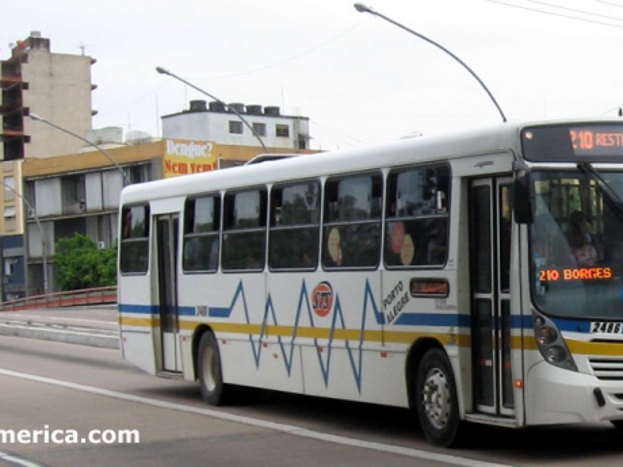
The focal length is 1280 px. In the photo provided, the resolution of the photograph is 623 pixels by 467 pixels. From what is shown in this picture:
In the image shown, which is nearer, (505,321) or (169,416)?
(505,321)

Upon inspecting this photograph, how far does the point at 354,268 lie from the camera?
13.0m

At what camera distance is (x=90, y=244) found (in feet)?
261

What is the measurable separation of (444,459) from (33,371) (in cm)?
1404

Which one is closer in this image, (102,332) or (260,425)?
(260,425)

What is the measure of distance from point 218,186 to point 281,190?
1785 mm

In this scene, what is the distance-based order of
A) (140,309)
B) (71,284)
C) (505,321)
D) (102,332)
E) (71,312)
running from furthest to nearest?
(71,284) → (71,312) → (102,332) → (140,309) → (505,321)

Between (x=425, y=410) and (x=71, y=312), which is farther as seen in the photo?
(x=71, y=312)

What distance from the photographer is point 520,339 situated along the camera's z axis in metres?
10.5

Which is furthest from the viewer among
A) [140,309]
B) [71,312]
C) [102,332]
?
[71,312]

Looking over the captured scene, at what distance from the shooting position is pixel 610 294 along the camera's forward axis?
10.4 m

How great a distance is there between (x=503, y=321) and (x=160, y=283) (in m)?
7.87

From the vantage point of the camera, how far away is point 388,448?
11.8m

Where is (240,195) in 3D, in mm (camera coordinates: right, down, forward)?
(-872, -465, 15712)

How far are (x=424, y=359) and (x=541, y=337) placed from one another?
1.75 meters

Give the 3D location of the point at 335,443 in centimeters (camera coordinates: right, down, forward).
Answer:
(23, 203, 1240)

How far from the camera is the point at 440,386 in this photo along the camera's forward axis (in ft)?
37.7

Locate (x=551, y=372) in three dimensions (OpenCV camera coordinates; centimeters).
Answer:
(193, 112, 1026)

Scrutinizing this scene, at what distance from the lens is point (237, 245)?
51.5ft

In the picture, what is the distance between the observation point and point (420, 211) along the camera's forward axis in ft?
39.2

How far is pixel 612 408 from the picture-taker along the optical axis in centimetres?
1025

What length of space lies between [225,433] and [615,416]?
15.5 feet

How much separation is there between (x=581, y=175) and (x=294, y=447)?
3.84 meters
